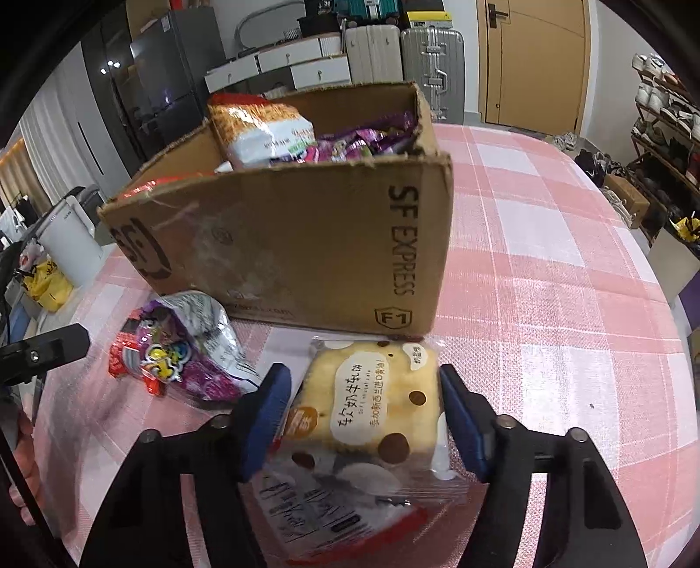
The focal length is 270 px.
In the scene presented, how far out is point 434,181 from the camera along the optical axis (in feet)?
0.220

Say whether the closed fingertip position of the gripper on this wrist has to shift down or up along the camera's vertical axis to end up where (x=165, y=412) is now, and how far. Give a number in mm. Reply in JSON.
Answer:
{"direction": "down", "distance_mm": 41}

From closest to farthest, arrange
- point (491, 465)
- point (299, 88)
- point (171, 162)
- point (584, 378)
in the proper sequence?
point (491, 465) → point (584, 378) → point (171, 162) → point (299, 88)

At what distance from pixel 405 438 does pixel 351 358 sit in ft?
0.148

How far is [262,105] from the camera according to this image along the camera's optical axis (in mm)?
149

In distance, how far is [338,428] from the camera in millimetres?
96

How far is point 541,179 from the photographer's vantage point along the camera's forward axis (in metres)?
0.255

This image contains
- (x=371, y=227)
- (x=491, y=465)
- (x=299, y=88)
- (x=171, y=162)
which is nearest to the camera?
(x=491, y=465)

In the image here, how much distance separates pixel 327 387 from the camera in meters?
0.111

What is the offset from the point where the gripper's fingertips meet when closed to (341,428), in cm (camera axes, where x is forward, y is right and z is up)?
(-3.4, -0.9, -1.2)

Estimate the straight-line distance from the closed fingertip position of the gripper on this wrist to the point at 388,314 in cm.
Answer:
3.3

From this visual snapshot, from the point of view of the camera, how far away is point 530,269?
176mm

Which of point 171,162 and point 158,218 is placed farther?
point 171,162

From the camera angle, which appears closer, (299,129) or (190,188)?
(190,188)

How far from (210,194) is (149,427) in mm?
171

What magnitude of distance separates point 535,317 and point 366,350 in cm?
11.7

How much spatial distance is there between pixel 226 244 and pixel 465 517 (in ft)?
0.556

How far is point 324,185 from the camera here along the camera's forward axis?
73 millimetres

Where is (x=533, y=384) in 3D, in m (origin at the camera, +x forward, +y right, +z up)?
(0.127, 0.098, -0.047)

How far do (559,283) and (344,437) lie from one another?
0.184m

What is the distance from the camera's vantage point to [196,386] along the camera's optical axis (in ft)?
0.409

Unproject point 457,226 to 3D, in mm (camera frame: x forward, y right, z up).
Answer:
(211, 80, 65)

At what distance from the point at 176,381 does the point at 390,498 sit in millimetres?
127

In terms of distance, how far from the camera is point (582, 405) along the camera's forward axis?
11.1cm

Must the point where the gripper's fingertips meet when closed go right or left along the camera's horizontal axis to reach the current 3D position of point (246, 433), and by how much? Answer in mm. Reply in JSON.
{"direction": "left", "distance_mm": 37}

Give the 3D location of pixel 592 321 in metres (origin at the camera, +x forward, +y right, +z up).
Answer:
(0.141, 0.166, -0.013)

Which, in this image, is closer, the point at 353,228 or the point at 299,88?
the point at 353,228
